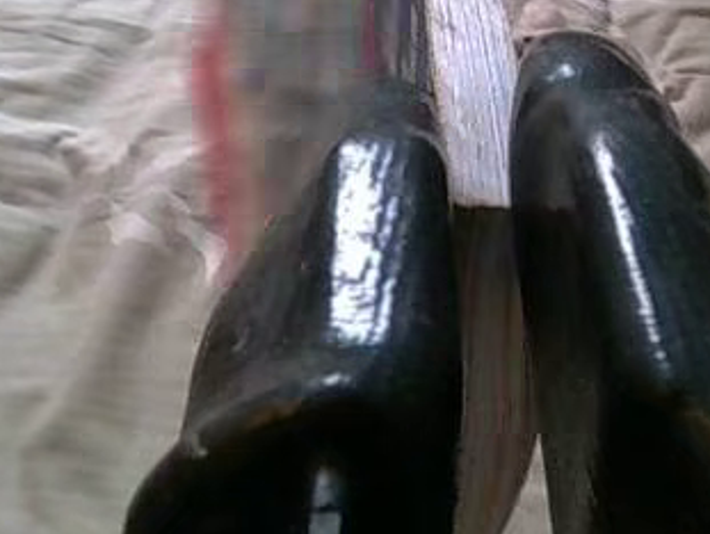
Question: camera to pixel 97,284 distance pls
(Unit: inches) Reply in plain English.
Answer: Pixel 97,284 lies at roughly 15.8 in from the camera.

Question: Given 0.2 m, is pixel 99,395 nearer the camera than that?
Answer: no

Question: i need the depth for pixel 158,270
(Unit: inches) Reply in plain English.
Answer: Along the camera's viewing axis, pixel 158,270 is 15.9 in out.

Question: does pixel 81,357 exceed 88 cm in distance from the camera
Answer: no

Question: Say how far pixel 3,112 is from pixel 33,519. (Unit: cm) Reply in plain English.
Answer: distance from pixel 3,112 to pixel 33,519 is roughly 22.1 cm

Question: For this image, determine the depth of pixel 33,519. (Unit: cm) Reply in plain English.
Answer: The camera is separated from pixel 33,519 by 34.0 cm.

